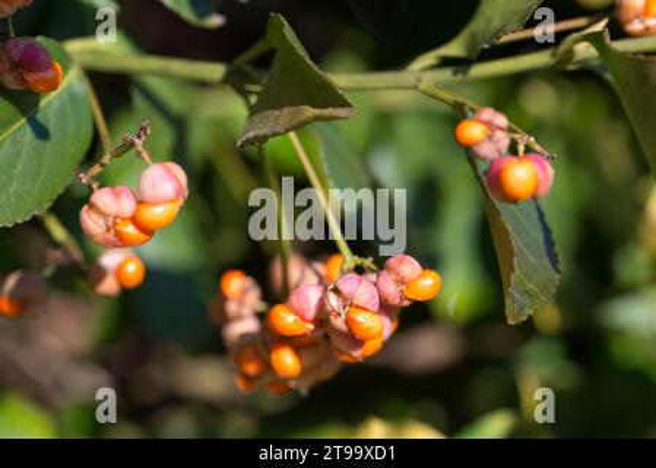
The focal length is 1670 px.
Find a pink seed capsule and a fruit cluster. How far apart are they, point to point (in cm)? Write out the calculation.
Pink seed capsule: at (107, 214), depth ≈ 28.2 cm
Fruit cluster: at (314, 319), depth ≈ 29.6 cm
Gap across the image ≈ 3.9 cm
Depth gap = 29.6 - 28.2 = 1.4 cm
Straight-line distance = √(gap across the image² + depth gap²) = √(3.9² + 1.4²) = 4.1 cm
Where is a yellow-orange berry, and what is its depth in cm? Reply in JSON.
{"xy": [155, 215], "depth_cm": 27.8}
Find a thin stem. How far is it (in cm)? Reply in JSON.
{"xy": [281, 224], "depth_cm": 32.0}
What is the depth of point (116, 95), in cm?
41.4
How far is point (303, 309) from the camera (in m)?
0.296
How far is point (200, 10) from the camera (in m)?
0.336
